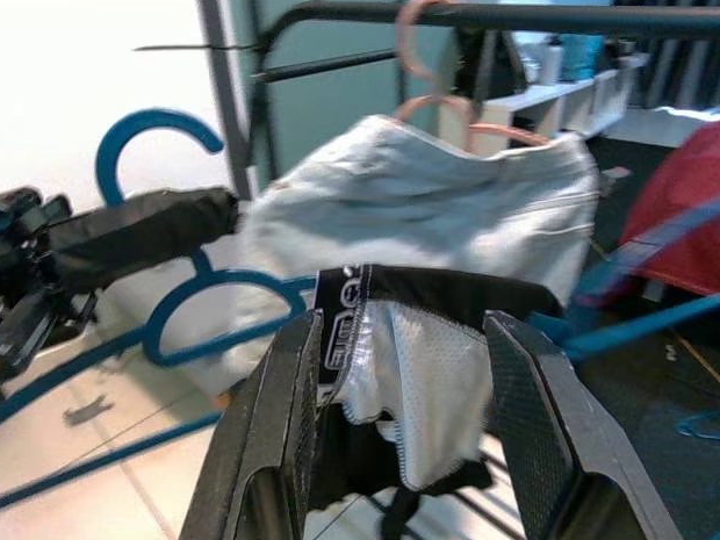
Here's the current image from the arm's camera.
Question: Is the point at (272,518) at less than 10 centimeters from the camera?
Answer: yes

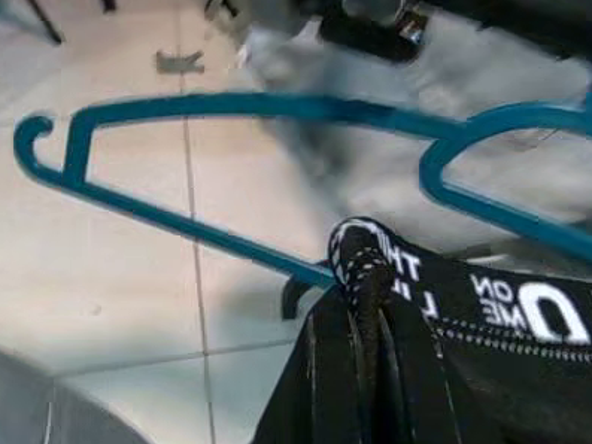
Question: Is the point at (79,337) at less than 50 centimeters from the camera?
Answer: no

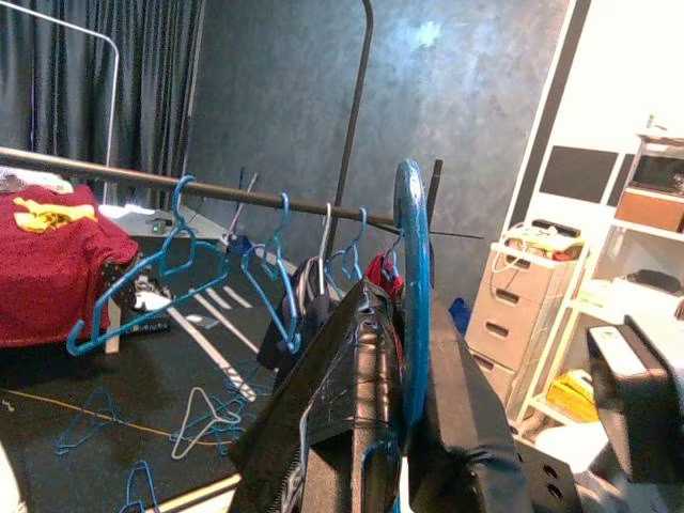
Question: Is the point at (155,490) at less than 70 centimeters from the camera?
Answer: no

